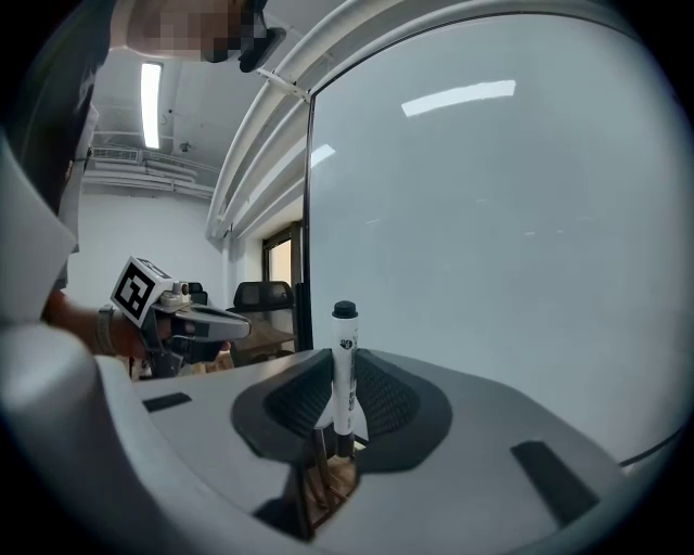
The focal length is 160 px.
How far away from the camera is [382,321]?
8.80 inches

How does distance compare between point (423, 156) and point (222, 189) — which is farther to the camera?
point (222, 189)

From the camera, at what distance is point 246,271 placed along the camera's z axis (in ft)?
6.849

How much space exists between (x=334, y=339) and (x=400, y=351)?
0.144m

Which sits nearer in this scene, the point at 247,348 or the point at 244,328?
the point at 244,328

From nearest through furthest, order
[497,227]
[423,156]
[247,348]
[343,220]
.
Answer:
[497,227] < [423,156] < [343,220] < [247,348]

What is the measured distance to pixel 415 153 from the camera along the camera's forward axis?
0.191 metres

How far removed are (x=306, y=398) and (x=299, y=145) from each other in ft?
4.061

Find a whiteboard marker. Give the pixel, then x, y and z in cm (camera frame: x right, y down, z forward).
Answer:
[344,372], at (-0.2, 6.9, 10.2)

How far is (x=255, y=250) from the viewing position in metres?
2.182

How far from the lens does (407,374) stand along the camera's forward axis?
71 mm

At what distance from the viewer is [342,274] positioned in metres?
0.272

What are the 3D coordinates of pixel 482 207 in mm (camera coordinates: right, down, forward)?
(150, -72, 145)

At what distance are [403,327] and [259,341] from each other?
997 mm

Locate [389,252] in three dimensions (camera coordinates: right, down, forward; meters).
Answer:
(0.058, -0.027, 0.218)

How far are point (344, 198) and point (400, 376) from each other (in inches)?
10.68

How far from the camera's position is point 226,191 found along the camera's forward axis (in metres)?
1.250

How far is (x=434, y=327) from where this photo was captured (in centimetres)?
17.8
